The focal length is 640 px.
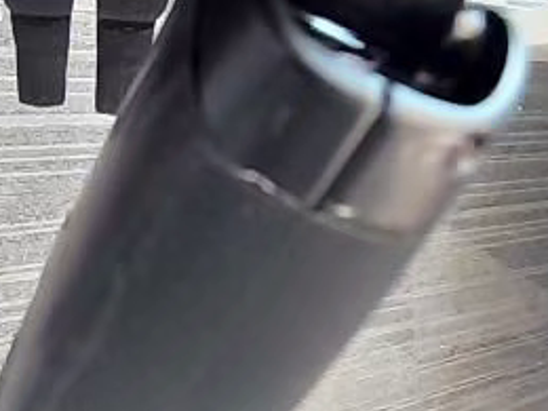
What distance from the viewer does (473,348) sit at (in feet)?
3.545

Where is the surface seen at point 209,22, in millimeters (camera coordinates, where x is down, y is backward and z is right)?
(-16, -56, -6)

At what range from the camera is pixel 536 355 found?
3.850 ft

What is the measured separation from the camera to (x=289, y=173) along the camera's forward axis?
0.184 ft

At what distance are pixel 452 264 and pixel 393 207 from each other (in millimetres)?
1017

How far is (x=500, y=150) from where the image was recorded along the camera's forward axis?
3.614ft

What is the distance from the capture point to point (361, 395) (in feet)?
3.100

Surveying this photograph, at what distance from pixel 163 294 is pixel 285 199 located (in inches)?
0.64

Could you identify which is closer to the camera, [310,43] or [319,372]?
[310,43]

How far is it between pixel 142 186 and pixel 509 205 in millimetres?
1126

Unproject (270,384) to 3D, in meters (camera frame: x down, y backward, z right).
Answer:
(0.018, -0.071, -0.001)

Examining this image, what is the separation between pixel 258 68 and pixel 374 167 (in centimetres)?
1.3

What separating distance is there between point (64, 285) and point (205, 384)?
0.018 meters

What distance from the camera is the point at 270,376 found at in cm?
7.0

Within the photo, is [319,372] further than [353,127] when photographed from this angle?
Yes

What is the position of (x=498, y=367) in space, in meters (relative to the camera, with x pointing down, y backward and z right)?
(0.242, -1.116, 0.333)

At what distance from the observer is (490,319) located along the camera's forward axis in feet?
3.611

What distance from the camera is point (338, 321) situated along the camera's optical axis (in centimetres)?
6.8

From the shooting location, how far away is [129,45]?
0.455ft
